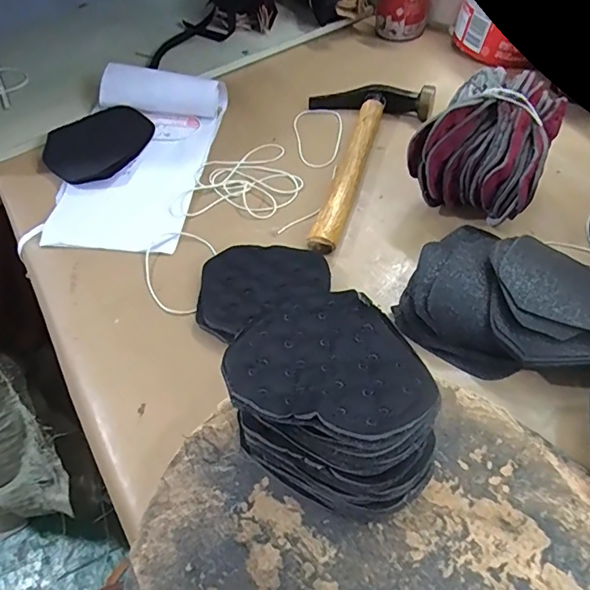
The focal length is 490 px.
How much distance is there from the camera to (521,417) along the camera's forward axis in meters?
0.33

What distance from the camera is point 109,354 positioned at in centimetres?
38.6

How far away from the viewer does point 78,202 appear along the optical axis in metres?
0.47

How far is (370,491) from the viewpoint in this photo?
259 mm

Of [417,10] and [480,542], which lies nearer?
[480,542]

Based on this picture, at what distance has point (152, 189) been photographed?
1.560 feet

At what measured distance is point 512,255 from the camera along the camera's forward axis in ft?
1.16

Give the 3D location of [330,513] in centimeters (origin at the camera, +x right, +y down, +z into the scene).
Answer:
(2.1, 13.1, 29.3)

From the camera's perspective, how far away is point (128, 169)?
487mm

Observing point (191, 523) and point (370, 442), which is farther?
point (191, 523)

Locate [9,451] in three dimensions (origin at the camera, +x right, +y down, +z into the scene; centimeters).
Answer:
(-43.8, 24.0, 75.1)

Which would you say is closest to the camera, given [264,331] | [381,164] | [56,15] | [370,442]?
[370,442]

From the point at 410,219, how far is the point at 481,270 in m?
0.10

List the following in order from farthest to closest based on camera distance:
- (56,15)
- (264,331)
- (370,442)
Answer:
(56,15), (264,331), (370,442)

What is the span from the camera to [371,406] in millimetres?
226

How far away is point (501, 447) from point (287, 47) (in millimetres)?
523

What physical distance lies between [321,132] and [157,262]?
225 mm

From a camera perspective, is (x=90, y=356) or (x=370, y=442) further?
(x=90, y=356)

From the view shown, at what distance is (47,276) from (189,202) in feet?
0.47

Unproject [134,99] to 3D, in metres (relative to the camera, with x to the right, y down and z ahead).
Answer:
(-0.174, -0.213, 0.533)

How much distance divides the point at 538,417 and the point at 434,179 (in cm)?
20.2

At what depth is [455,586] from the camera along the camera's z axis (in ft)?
0.88

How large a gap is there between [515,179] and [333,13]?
35.2 cm
